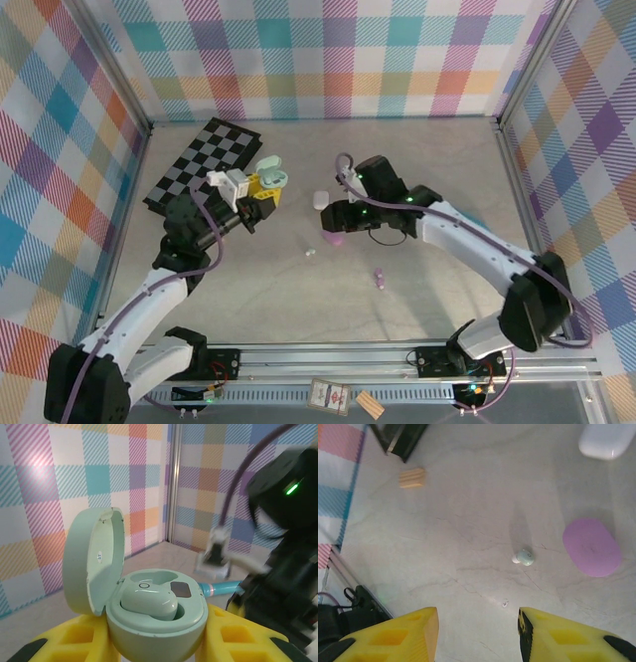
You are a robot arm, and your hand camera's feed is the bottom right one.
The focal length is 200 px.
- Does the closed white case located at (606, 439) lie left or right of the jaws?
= right
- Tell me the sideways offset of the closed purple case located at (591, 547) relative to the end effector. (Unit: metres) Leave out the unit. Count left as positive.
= -0.109
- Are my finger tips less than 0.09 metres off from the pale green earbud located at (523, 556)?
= Nope.
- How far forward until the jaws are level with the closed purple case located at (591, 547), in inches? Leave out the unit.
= 3.8
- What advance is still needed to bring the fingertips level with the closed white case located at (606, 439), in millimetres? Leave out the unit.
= 143
